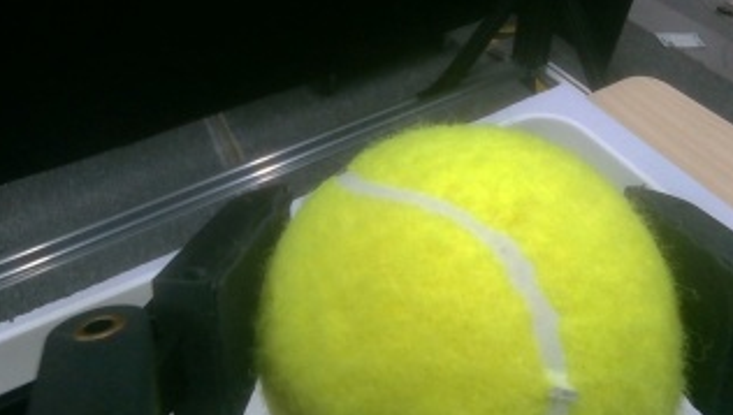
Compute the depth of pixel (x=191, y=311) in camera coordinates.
Its depth is about 0.069 m.

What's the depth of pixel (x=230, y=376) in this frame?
Around 0.072 m.

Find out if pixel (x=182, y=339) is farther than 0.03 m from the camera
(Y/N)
Y

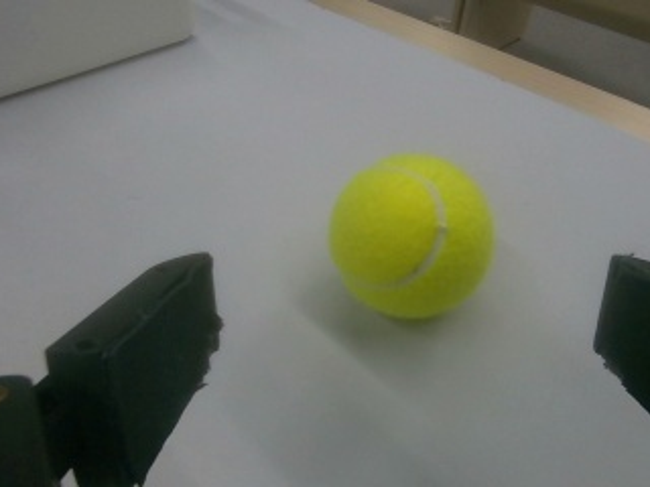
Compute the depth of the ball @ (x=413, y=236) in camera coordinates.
Its depth is about 0.153 m.

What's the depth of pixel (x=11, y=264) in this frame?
Around 0.218 m.

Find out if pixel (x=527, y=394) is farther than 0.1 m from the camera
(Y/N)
Y

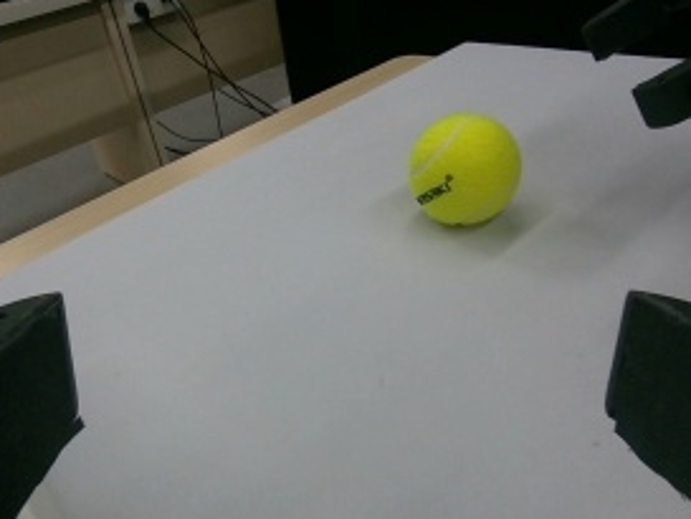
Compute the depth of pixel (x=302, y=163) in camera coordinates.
Its depth is about 0.480 m.

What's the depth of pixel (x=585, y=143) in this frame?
Around 0.458 m.

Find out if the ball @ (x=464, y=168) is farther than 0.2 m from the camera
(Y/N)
Y

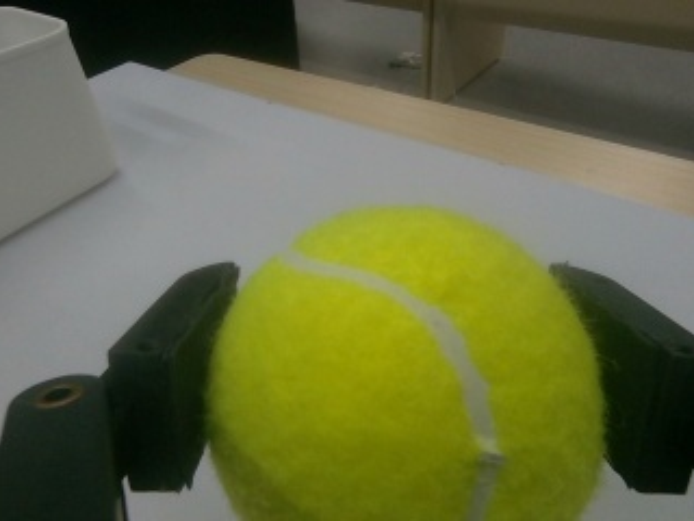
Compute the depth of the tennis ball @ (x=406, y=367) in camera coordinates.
Its depth is about 0.064 m.

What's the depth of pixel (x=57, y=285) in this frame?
Around 0.249 m.

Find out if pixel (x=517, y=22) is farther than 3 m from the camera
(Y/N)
N

